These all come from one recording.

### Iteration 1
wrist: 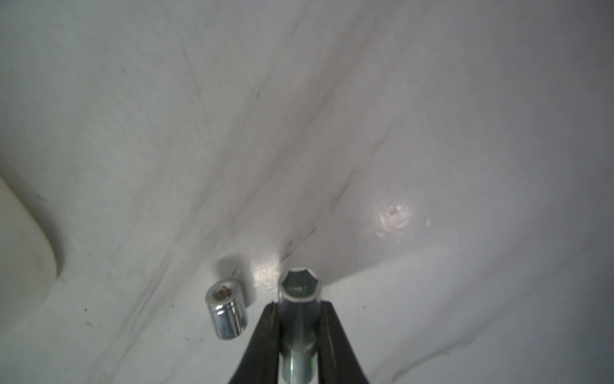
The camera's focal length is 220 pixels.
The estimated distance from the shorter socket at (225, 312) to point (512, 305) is 13.1 cm.

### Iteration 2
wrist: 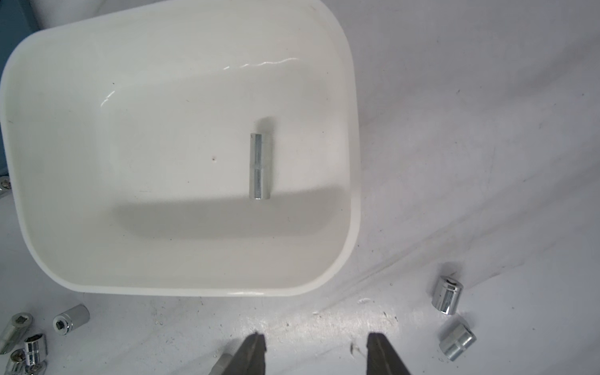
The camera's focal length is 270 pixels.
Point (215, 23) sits 17.5 cm from the camera.
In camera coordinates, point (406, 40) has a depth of 19.0 cm.
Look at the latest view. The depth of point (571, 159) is 17.2 cm.
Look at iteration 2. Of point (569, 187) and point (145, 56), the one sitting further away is point (145, 56).
